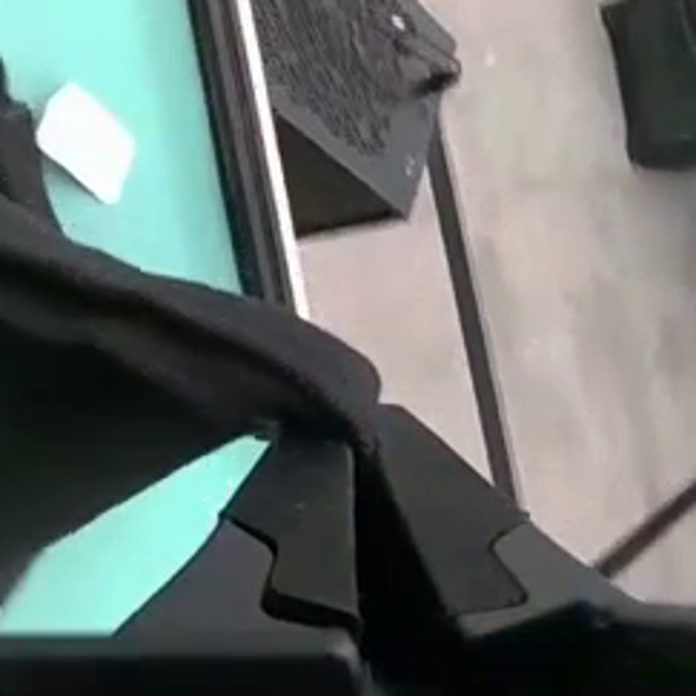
Physically, the small white tag seen at (81, 138) is about 48 millimetres in length.
